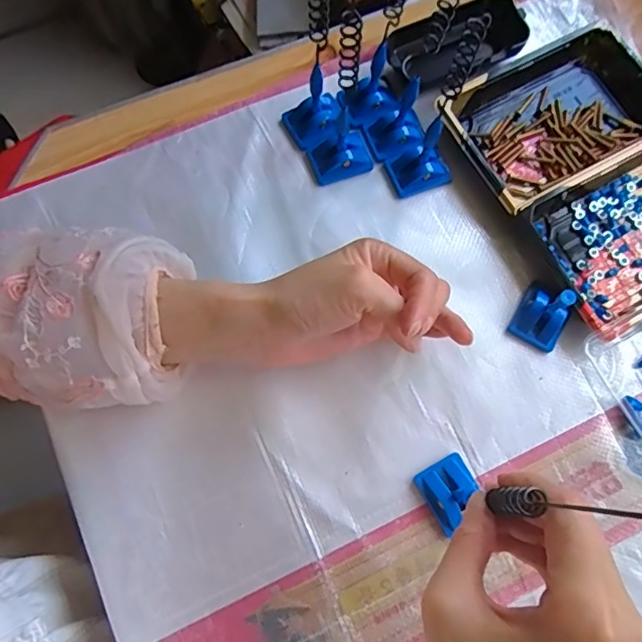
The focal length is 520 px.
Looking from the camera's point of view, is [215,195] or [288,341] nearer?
[288,341]

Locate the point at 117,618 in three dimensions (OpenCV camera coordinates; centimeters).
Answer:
(-12.3, 18.0, 31.1)

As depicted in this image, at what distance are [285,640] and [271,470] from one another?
10.0 centimetres

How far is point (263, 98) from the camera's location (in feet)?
1.404

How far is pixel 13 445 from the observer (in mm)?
1475

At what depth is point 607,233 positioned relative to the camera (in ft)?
1.271

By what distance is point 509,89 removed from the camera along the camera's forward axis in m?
0.430

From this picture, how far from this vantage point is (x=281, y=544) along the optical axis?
0.323 m

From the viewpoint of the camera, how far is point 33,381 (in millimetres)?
297

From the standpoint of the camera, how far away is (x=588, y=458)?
34.2 cm

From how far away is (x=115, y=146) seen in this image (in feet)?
1.365

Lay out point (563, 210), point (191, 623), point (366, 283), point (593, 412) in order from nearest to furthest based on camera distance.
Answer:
1. point (366, 283)
2. point (191, 623)
3. point (593, 412)
4. point (563, 210)

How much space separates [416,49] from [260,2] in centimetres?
79.1

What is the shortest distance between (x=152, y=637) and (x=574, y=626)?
0.243 m

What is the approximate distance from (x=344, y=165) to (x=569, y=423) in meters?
0.245

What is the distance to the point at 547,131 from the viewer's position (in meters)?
0.416

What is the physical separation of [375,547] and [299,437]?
84 millimetres

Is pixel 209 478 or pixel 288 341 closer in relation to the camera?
pixel 288 341

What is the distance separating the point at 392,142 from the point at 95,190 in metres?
0.230

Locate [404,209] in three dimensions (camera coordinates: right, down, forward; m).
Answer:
(0.064, -0.085, 0.400)

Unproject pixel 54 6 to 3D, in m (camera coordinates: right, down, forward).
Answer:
(-0.666, -0.787, 1.356)

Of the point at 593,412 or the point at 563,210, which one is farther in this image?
the point at 563,210

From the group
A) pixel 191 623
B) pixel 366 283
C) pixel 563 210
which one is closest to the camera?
pixel 366 283
